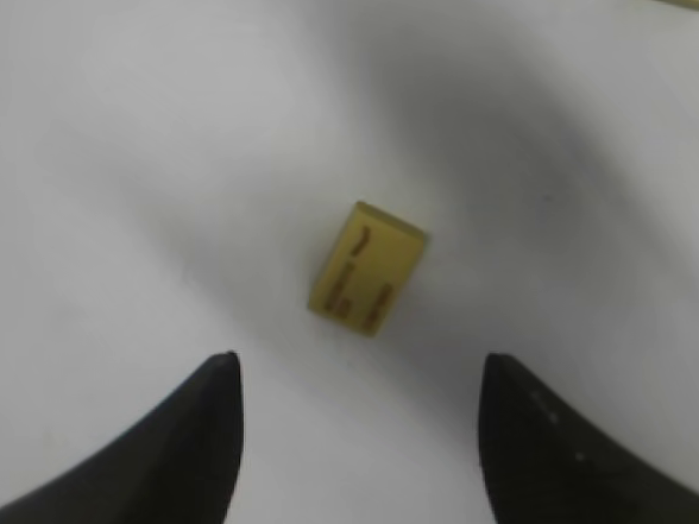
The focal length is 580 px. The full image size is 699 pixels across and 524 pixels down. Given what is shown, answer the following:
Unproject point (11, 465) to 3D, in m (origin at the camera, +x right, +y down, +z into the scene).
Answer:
(-0.114, 0.068, 0.201)

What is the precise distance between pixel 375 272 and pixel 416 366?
0.129 ft

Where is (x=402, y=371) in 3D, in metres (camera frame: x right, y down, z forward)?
(0.017, 0.034, 0.186)

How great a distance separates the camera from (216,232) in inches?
6.77

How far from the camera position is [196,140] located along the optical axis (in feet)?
0.54

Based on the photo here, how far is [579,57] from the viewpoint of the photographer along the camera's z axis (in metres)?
0.15

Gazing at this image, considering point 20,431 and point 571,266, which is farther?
point 20,431

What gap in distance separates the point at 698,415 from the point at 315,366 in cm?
12.2

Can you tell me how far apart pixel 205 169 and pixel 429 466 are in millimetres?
120

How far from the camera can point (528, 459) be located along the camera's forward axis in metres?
0.09

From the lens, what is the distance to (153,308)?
0.18m

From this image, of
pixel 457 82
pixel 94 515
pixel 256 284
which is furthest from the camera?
pixel 256 284

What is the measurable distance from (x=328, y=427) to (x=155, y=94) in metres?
0.12

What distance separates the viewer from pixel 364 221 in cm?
16.5

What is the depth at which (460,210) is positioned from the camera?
0.17 metres

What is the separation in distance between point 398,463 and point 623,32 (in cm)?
14.6

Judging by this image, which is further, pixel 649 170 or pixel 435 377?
pixel 435 377

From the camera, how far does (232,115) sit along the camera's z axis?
0.16 metres

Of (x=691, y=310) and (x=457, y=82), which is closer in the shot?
(x=457, y=82)

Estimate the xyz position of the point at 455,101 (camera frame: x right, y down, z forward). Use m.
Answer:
(0.029, -0.044, 0.158)

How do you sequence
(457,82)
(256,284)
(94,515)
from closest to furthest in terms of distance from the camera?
(94,515) < (457,82) < (256,284)

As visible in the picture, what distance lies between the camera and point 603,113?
0.16 m

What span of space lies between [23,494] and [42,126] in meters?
0.13
